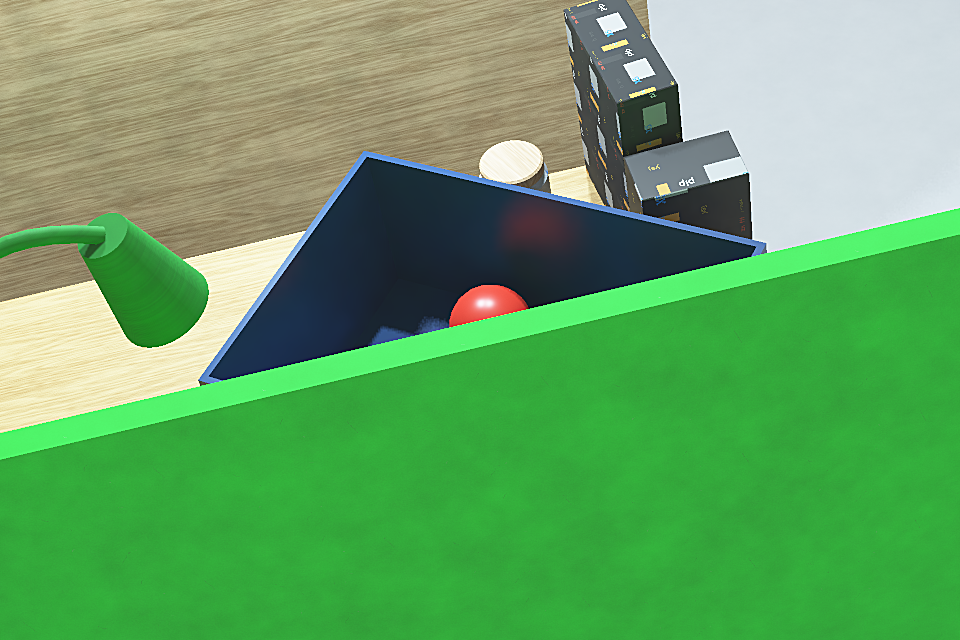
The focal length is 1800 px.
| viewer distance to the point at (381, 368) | 102 centimeters |
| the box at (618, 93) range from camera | 164 centimeters |
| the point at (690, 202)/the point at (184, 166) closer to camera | the point at (690, 202) |
